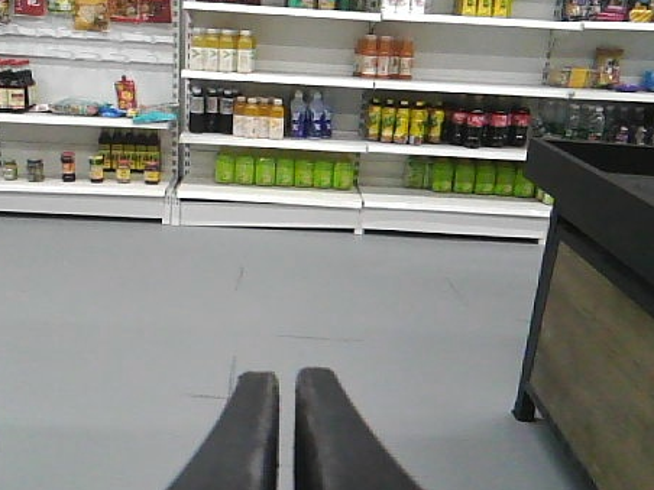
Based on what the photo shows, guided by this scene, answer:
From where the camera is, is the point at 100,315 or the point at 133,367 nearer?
the point at 133,367

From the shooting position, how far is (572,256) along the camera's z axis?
5.561ft

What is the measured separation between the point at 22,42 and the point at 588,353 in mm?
3018

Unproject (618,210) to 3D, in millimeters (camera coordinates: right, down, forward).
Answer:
(524, -63, 1340)

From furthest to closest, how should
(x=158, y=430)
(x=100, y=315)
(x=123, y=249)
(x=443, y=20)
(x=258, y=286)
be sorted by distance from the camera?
1. (x=443, y=20)
2. (x=123, y=249)
3. (x=258, y=286)
4. (x=100, y=315)
5. (x=158, y=430)

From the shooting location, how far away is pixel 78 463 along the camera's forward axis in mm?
1636

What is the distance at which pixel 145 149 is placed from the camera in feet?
11.36

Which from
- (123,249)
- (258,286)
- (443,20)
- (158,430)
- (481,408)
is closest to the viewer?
(158,430)

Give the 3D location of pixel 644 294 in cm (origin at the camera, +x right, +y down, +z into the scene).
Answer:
(57.3, 8.9, 135.0)

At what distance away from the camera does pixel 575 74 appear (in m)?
3.54

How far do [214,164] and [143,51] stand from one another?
651mm

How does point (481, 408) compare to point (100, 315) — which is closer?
point (481, 408)

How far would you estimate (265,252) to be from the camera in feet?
10.29

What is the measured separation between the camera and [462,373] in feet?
7.28

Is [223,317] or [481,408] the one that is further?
[223,317]

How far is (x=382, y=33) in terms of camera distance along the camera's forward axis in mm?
3526

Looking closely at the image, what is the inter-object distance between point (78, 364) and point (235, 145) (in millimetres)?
1702

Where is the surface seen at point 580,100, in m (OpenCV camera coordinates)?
(1.226, -0.705, 3.592)

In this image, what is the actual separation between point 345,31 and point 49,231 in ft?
5.59

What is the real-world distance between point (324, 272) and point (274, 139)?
2.570 feet

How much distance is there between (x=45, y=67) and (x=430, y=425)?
266.3 centimetres

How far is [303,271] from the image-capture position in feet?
9.71

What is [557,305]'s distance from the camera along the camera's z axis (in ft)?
5.80
